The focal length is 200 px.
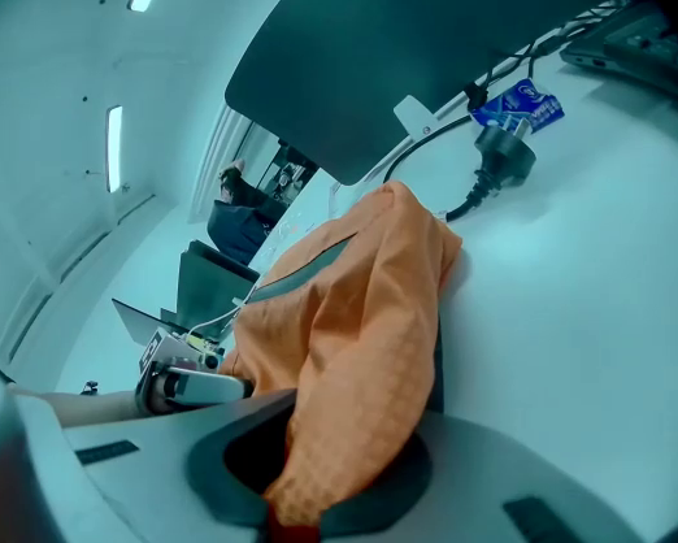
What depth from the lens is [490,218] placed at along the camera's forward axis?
0.115 m

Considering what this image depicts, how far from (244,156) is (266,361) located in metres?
3.827

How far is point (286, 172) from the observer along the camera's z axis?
2.457 metres

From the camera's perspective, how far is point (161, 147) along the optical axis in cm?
216.1

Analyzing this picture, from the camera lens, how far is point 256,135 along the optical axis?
107.03 inches

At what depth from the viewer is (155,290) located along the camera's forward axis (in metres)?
2.105

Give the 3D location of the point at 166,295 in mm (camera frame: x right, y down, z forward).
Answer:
(-2452, 302, 2185)

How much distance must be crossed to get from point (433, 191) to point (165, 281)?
3.359 metres

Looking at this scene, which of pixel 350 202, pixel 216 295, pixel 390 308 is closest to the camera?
pixel 390 308

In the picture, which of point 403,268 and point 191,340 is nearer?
point 403,268

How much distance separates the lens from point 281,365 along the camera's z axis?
0.112 metres

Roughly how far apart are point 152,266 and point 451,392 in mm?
3558

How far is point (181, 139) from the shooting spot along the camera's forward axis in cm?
217.3

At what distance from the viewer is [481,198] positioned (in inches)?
4.76

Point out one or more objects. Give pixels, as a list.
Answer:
- blue tag [518, 105]

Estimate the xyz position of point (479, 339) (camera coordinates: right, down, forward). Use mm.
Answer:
(73, 33, 88)

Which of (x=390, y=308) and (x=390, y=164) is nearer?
(x=390, y=308)

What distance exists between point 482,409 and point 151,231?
4010 mm
